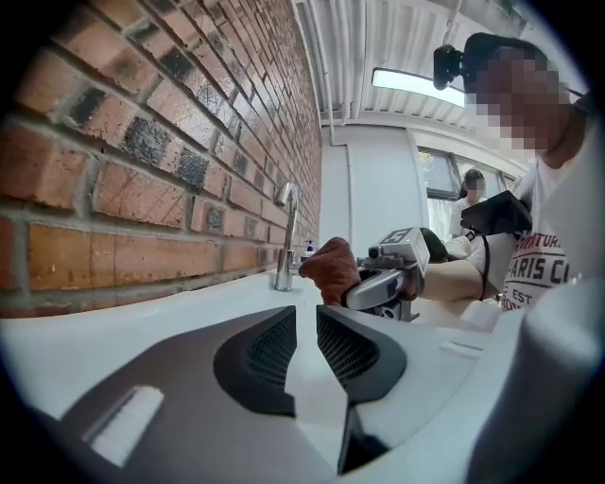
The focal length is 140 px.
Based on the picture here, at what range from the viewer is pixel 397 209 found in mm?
1667

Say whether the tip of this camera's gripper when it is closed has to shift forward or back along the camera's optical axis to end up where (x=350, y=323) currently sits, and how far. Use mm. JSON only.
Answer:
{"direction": "back", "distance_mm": 33}

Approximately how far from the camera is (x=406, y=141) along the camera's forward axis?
5.639 feet

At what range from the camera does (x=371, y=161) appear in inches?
70.48

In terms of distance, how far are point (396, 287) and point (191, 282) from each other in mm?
283

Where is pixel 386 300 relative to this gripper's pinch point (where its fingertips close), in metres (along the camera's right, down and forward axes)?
(0.098, 0.024, 0.049)

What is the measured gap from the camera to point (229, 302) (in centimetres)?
20.2

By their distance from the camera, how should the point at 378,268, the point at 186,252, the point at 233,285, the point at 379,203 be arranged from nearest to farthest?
the point at 186,252 < the point at 378,268 < the point at 233,285 < the point at 379,203

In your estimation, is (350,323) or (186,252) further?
(186,252)

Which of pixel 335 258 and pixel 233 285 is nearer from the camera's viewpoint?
pixel 335 258

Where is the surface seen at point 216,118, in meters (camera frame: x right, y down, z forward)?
(-0.142, -0.198, 0.169)

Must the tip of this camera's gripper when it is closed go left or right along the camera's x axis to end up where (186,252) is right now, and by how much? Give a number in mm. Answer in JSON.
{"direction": "left", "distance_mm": 162}

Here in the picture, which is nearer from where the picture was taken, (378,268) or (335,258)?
(335,258)

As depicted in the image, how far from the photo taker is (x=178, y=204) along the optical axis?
14.1 cm

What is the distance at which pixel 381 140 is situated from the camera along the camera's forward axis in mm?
1797

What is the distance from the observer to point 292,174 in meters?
0.606

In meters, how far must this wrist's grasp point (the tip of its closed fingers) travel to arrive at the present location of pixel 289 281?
0.251

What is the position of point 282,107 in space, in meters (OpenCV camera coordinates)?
(-0.076, -0.491, 0.413)

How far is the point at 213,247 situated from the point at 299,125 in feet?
2.631

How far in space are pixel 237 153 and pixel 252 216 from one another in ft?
0.462

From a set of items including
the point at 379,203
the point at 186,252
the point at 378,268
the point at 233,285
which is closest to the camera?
the point at 186,252

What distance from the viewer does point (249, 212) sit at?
11.94 inches

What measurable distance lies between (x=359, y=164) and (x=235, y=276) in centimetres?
214.4

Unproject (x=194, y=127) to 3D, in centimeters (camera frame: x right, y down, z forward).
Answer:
(-15.0, -15.6, 13.7)

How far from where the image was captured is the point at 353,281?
16.2 cm

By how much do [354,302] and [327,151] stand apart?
89.72 inches

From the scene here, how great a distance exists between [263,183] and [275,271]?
254 mm
